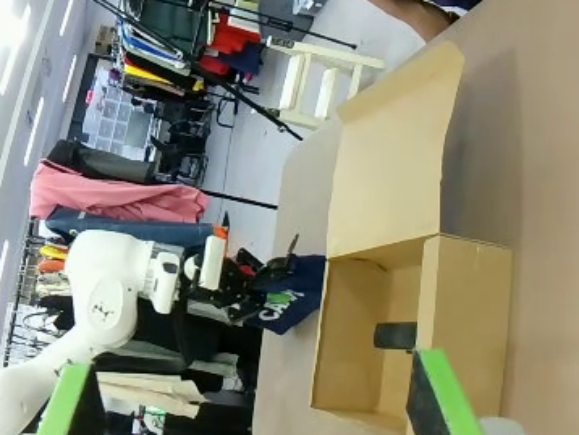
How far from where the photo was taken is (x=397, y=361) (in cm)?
67.5

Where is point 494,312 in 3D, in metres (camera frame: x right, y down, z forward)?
(0.182, 0.085, 0.497)

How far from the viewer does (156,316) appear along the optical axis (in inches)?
82.36

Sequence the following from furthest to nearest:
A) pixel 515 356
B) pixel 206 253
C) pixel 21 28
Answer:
pixel 21 28 > pixel 206 253 > pixel 515 356

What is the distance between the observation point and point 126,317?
85.8 cm

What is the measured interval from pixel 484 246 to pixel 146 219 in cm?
184.9

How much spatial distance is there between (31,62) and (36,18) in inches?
16.99

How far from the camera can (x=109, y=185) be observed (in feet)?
7.198

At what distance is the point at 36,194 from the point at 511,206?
6.426ft

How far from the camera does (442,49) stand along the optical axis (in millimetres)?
555

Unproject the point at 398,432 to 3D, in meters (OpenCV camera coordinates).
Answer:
(0.102, 0.197, 0.511)

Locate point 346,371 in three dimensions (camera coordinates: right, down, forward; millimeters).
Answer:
(70, 185, 690)

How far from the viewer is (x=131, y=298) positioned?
862 mm

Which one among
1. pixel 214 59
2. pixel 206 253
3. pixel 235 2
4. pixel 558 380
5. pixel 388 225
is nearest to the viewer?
pixel 558 380

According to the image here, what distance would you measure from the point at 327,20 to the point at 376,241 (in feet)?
11.465

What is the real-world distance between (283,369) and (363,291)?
0.360 meters

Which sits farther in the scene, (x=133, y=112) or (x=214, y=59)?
(x=133, y=112)

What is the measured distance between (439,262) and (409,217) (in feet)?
0.238

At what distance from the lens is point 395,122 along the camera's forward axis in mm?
625

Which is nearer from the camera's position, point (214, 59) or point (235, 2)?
point (235, 2)

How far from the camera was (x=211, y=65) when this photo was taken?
458.9 centimetres

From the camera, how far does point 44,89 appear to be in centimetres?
501.3

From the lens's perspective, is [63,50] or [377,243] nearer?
[377,243]
